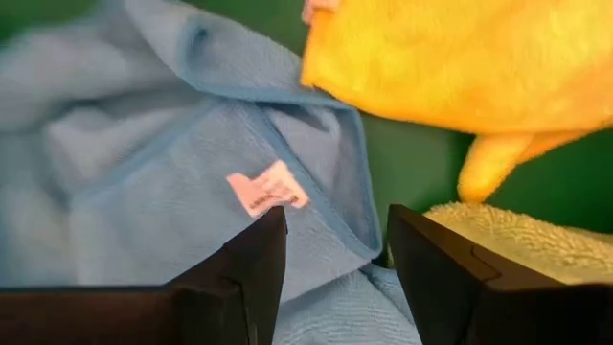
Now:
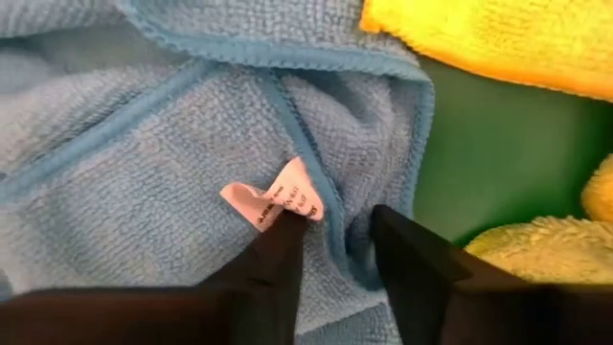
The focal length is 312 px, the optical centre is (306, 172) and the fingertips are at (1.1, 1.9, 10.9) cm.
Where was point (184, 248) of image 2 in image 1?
[199, 231]
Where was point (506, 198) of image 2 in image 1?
[415, 194]
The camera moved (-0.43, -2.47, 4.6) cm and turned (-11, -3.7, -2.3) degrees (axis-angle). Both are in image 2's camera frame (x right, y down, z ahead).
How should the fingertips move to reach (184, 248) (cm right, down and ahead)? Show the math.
Same point in image 1: (199, 231)
Lens distortion: small
With the camera's turn undone = (199, 231) rotated by (11, 3.7, 2.3) degrees = (222, 166)
Disparity in y = 166 - 248 = -82 px
Pixels from centre = 166 - 172 = -6 px
Depth = (focal length * move down - pixels from centre * move ahead) / disparity = (312 * (-2.47) - (-6) * 4.6) / (-82) = (-770.64 - (-27.6)) / (-82) = -743.04 / (-82) = 9.1 cm
Right of the camera = (x - centre x) * depth / focal length = (184 - 306) * 9.1 / 312 = -3.6 cm
Down from the camera = (y - centre y) * depth / focal length = (248 - 172) * 9.1 / 312 = 2.2 cm
From the fingertips = (right, down, depth) - fingertips = (-3.6, 2.2, 9.1) - (1.1, 1.9, 10.9) = (-4.7, 0.3, -1.8) cm
Would the fingertips close on that exact spot? maybe
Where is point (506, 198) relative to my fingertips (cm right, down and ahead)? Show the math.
Same point in image 1: (415, 194)
Lens distortion: small
With the camera's turn undone = (415, 194) rotated by (11, 3.7, 2.3) degrees = (439, 139)
Disparity in x = 439 - 506 = -67 px
Pixels from centre = 439 - 306 = 133 px
Depth = (focal length * move right - pixels from centre * move ahead) / disparity = (312 * (-0.43) - 133 * 4.6) / (-67) = (-134.16 - 611.8) / (-67) = -745.96 / (-67) = 11.1 cm
Right of the camera = (x - centre x) * depth / focal length = (506 - 306) * 11.1 / 312 = 7.1 cm
Down from the camera = (y - centre y) * depth / focal length = (198 - 172) * 11.1 / 312 = 0.9 cm
From the fingertips = (right, down, depth) - fingertips = (7.1, 0.9, 11.1) - (1.1, 1.9, 10.9) = (6.0, -1.0, 0.2) cm
Would the fingertips close on that exact spot? no
